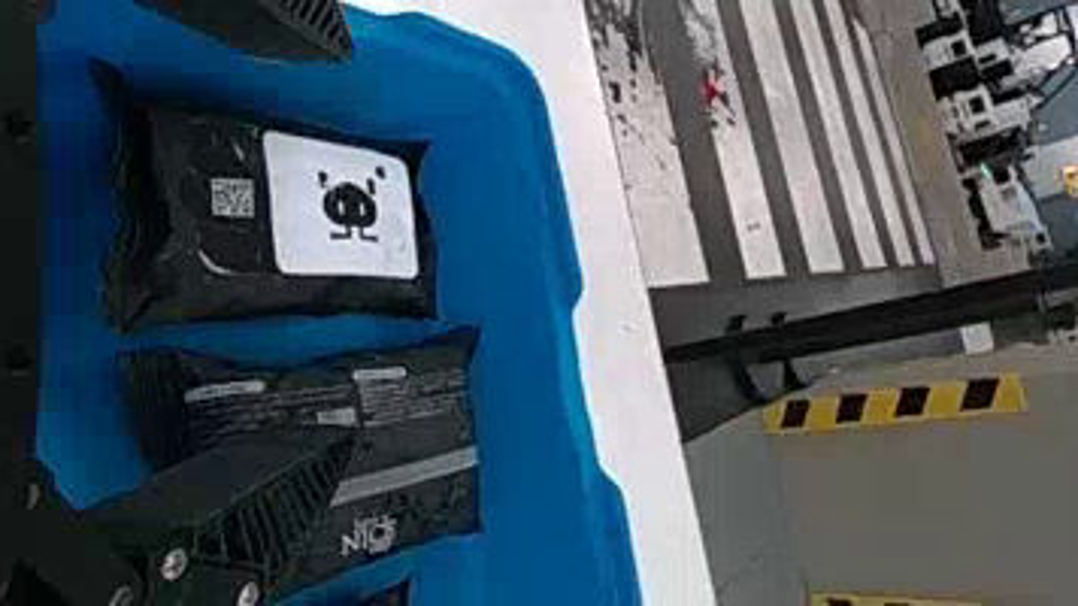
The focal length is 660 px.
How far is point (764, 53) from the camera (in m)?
3.382
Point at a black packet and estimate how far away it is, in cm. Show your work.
Position in the image: (277, 222)
Opposite edges: (118, 195), (415, 183)
Size in the image = √((415 - 118)² + (195 - 183)²) = 297 px
True size ≈ 11.4 cm
Depth = focal length × true size / size in the image = 660 × 11.4 / 297 = 25.3 cm
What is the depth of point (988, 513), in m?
1.910
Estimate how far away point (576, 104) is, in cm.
48.2
